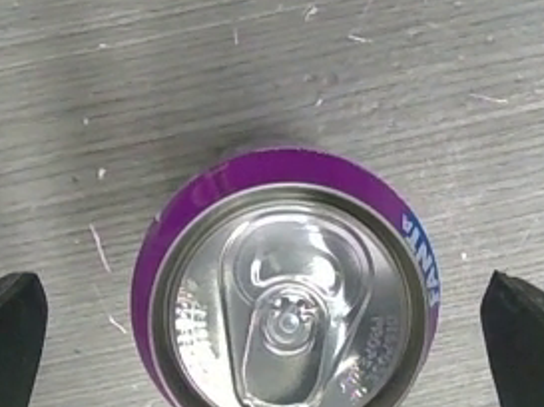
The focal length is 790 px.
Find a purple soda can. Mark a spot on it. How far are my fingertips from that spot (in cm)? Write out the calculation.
Where the fingertips would meet: at (260, 292), depth ≈ 14.9 cm
Purple soda can: at (285, 278), depth ≈ 15.0 cm
Forward = object depth - fingertip depth = 15.0 - 14.9 = 0.1 cm
Right of the fingertips ≈ 0.5 cm
Down from the fingertips ≈ -0.3 cm
Straight-line distance = √(forward² + right² + down²) = √(0.1² + 0.5² + (-0.3)²) = 0.6 cm
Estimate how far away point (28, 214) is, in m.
0.26
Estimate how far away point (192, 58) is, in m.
0.26
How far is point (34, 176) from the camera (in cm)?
25.8
